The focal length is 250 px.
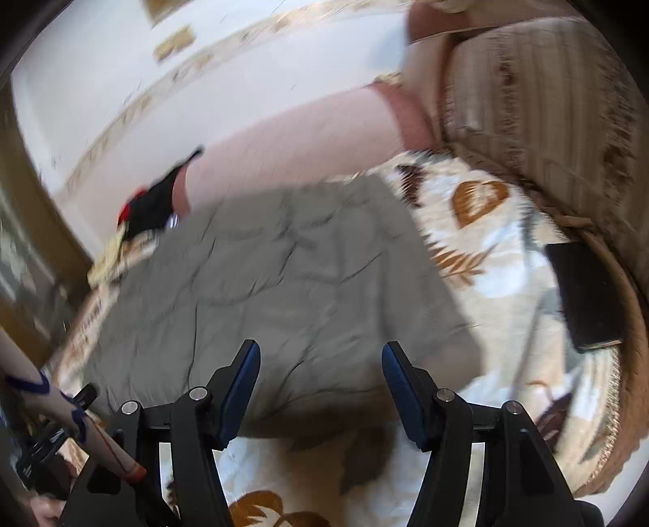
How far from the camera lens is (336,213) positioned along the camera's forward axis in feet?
0.86

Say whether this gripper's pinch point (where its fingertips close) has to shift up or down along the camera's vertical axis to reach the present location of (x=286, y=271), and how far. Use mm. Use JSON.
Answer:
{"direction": "up", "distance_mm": 43}

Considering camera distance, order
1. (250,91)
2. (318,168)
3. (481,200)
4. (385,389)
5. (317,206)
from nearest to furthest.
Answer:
(385,389)
(317,206)
(481,200)
(318,168)
(250,91)

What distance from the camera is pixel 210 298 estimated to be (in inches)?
7.85

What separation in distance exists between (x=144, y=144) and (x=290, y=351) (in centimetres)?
109.8

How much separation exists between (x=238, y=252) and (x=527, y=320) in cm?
29.7

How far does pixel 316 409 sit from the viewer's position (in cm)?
14.7

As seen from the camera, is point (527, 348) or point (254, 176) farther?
point (254, 176)

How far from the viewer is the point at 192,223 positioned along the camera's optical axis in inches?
11.24

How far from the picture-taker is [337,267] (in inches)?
8.20

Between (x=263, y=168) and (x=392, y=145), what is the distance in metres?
0.34

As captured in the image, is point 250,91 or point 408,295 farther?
point 250,91

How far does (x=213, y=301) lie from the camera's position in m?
0.20

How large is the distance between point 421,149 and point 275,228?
520 mm

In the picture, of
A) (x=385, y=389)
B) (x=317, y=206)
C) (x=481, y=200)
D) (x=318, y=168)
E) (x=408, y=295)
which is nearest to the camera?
(x=385, y=389)

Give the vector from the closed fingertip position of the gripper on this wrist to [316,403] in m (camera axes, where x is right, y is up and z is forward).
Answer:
(-0.004, -0.044, 0.018)

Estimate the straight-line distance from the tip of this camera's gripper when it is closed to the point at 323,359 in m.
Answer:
0.04

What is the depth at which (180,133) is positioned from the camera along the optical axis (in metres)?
0.74

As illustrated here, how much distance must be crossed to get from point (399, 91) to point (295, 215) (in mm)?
617

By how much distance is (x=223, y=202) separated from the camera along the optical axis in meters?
0.29

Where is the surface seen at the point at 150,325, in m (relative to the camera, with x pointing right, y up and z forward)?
(-0.171, -0.046, 0.206)

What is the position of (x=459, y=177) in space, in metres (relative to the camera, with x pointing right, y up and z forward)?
(0.271, 0.200, 0.404)

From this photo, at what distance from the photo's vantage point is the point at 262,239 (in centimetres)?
24.6

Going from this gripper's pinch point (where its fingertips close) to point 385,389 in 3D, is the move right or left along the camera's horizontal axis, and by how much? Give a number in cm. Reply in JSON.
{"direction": "right", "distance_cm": 4.0}

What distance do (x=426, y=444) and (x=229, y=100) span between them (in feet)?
3.29

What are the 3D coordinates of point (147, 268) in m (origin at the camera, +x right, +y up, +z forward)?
(-0.260, 0.017, 0.309)

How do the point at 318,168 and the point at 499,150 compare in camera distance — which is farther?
the point at 318,168
